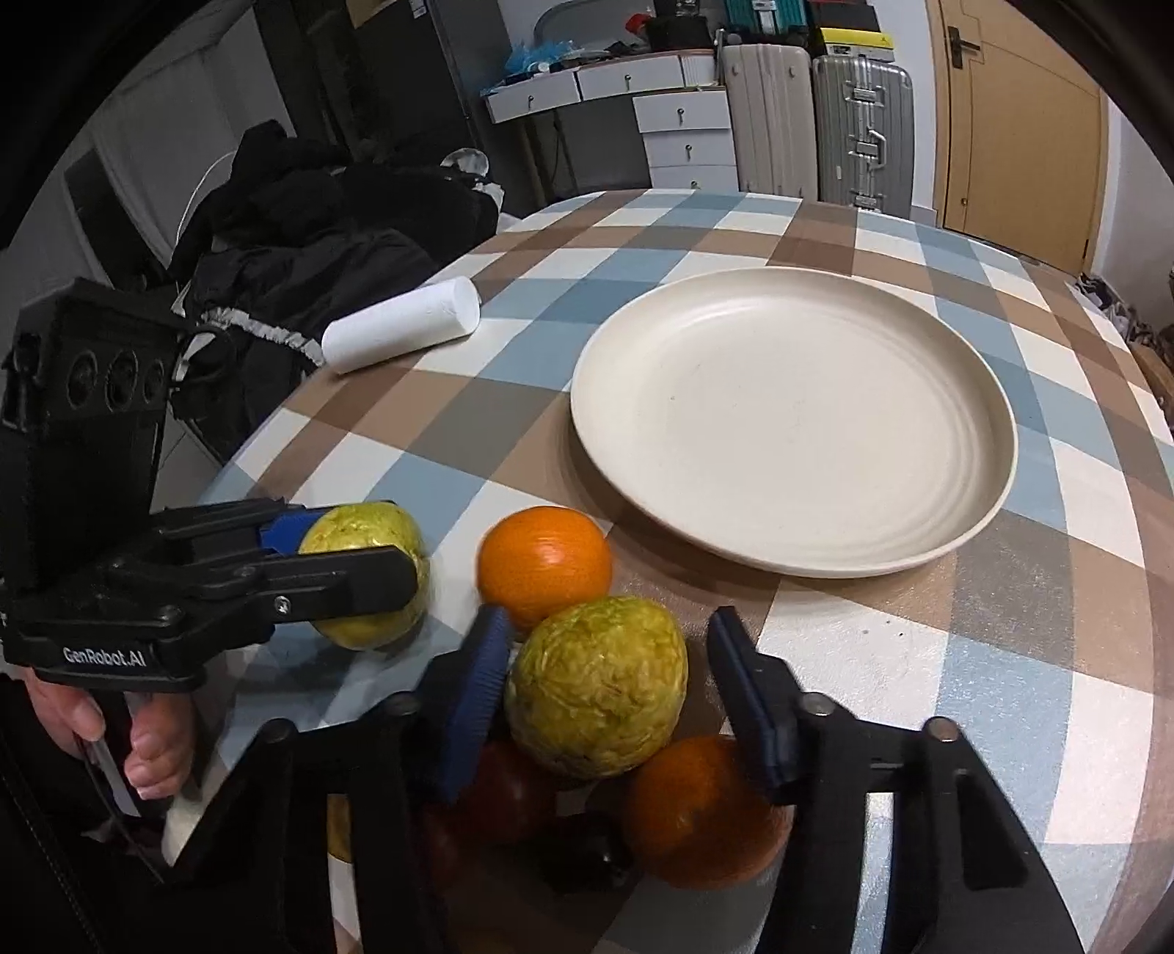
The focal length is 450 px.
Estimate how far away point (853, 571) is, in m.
0.116
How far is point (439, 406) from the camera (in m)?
0.258
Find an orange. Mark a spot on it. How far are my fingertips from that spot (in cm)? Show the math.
Where the fingertips would meet: pixel (611, 632), depth ≈ 12.9 cm
Orange: pixel (545, 566), depth ≈ 13.3 cm
Ahead = object depth − fingertip depth = 13.3 − 12.9 = 0.4 cm
Right of the fingertips ≈ -2.0 cm
Down from the fingertips ≈ -1.9 cm
Total distance = √(ahead² + right² + down²) = √(0.4² + (-2.0)² + (-1.9)²) = 2.8 cm
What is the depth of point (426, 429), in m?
0.247
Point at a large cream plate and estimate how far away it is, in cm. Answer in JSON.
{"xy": [797, 419], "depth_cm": 19.0}
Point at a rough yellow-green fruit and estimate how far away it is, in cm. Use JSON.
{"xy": [599, 687], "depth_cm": 9.5}
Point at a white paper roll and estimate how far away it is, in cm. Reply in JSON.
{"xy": [402, 323], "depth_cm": 28.6}
